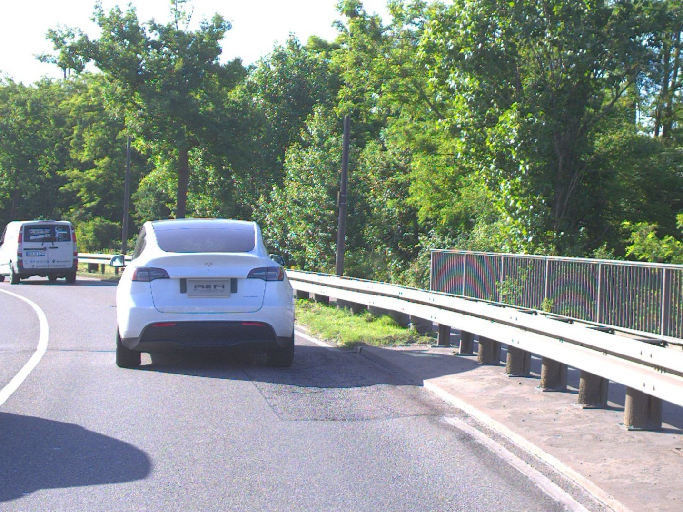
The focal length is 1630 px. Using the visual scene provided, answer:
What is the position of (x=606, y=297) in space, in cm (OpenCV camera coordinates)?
(359, 55, 2211)

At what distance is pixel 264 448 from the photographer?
435 inches

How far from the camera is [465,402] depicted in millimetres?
13608

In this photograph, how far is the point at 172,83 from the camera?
45725mm

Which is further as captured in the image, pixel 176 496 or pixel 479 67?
pixel 479 67

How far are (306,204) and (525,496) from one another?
44523 millimetres

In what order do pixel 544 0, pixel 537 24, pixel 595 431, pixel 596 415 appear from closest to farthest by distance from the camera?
pixel 595 431 → pixel 596 415 → pixel 537 24 → pixel 544 0

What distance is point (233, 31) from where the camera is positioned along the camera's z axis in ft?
151

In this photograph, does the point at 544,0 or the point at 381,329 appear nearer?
the point at 381,329

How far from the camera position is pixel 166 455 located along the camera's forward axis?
1080 cm

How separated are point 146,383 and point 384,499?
281 inches

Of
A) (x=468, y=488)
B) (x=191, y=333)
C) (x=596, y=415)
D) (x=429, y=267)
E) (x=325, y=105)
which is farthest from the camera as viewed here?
(x=325, y=105)

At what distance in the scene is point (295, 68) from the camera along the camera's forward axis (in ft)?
192

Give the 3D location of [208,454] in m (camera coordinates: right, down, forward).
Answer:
(-0.87, 1.30, 10.72)

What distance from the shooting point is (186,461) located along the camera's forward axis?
1041 cm

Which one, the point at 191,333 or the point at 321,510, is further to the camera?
the point at 191,333

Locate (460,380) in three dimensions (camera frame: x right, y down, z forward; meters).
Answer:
(1.11, 1.16, 15.31)

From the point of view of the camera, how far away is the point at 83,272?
4782 cm

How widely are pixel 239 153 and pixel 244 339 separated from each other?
2957cm

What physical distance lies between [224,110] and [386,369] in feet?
105

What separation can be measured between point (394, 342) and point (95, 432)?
27.4 ft

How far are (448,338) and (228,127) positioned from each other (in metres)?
25.6

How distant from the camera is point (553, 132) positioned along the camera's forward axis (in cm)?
2531
